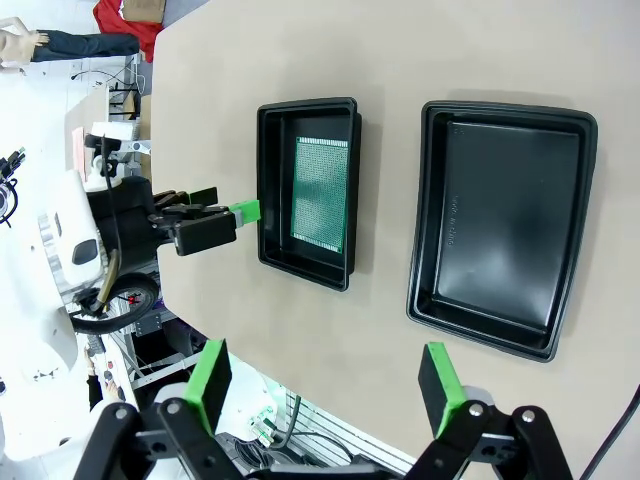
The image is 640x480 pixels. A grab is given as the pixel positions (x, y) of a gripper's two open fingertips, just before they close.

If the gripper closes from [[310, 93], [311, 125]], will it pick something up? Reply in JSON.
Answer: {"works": true}

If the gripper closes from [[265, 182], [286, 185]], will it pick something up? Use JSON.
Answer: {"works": true}

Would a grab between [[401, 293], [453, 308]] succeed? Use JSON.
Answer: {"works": false, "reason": "finger_hits_object"}

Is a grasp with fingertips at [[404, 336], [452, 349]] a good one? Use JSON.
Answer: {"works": false, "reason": "misses"}

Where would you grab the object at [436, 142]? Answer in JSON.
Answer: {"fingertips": [[555, 236], [592, 244]]}

